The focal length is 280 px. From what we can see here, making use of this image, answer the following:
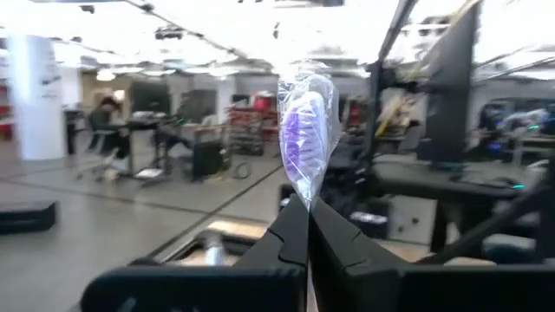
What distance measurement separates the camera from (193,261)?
2.229ft

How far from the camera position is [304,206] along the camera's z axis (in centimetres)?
9.4

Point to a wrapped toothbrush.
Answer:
(303,130)

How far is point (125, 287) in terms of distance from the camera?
35 millimetres

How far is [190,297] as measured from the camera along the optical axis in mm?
36

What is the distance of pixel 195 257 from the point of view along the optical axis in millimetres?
693

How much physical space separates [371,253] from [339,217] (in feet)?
0.073

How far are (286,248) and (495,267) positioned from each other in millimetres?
41

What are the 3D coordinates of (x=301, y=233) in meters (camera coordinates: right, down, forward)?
(0.006, 0.020, 0.075)

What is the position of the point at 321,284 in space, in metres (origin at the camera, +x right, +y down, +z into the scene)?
(0.012, 0.036, 0.080)

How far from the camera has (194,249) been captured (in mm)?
729

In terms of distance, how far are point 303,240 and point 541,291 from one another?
45 mm

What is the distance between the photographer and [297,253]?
0.211 feet

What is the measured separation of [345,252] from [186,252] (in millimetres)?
716

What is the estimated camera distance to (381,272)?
4.5 centimetres
